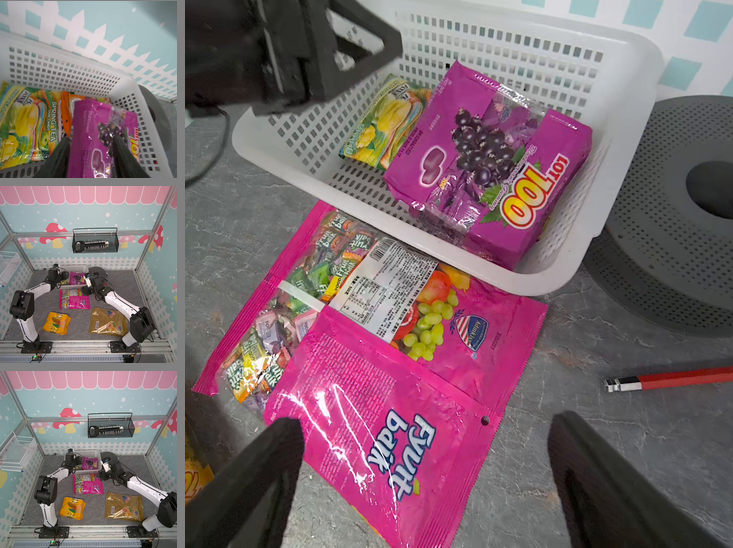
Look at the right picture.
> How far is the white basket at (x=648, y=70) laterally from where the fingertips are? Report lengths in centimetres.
19.4 centimetres right.
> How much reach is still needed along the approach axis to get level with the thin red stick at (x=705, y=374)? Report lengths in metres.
Approximately 0.128 metres.
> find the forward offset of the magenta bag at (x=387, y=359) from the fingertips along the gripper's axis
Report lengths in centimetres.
Approximately 14.2 centimetres.
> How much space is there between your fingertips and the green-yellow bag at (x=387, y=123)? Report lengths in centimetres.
Approximately 37.5 centimetres.
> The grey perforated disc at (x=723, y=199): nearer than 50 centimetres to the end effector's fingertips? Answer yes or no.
Yes.
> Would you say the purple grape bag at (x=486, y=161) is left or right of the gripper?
Right.
